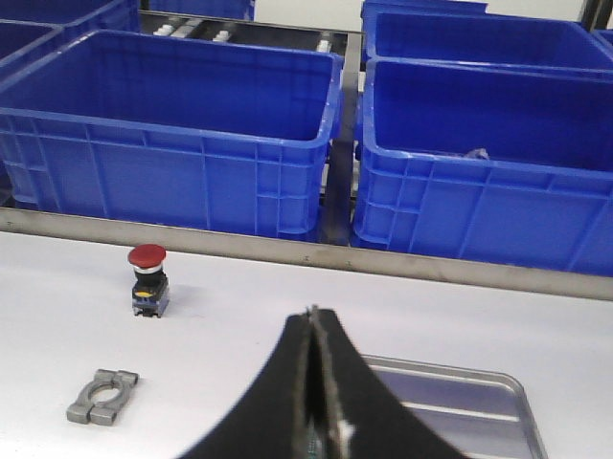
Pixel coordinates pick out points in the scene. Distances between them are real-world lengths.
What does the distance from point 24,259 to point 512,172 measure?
593mm

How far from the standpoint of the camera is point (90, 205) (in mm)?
630

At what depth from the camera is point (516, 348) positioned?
1.694ft

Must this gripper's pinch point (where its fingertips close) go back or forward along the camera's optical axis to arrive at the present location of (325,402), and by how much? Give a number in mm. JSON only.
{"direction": "back", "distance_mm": 37}

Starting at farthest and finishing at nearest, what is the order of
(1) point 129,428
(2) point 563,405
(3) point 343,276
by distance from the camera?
(3) point 343,276 > (2) point 563,405 > (1) point 129,428

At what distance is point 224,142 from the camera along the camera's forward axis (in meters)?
0.539

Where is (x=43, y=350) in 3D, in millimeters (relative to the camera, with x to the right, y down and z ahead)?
(-258, 131, 472)

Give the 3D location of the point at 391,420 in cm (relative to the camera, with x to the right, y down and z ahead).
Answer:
(1.3, 3.0, 7.0)

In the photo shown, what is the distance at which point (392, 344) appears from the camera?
0.509 metres

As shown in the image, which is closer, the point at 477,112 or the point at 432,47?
the point at 477,112

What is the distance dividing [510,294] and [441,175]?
193mm

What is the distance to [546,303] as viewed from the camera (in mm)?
587

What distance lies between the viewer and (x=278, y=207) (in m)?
0.589

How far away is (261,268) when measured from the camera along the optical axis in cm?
61.4

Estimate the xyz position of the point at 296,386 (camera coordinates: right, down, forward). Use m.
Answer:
(-0.001, 0.029, 0.080)

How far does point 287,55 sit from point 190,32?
63.0 cm

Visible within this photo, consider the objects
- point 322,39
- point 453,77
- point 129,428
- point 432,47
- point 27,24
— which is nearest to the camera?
point 129,428

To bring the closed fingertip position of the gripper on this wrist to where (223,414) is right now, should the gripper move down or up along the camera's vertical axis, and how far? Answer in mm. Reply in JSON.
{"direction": "down", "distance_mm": 142}

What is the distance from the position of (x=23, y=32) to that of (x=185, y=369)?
0.689m

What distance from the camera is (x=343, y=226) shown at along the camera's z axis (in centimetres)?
63.4

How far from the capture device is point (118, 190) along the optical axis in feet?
1.997

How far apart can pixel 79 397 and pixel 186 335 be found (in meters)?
0.117

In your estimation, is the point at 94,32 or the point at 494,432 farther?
the point at 94,32

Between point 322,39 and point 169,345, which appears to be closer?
point 169,345

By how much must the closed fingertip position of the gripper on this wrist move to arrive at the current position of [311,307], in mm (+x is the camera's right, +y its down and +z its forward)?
(7, 72, 435)

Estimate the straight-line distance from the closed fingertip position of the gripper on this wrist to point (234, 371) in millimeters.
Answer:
373

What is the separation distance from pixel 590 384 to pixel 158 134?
1.745 feet
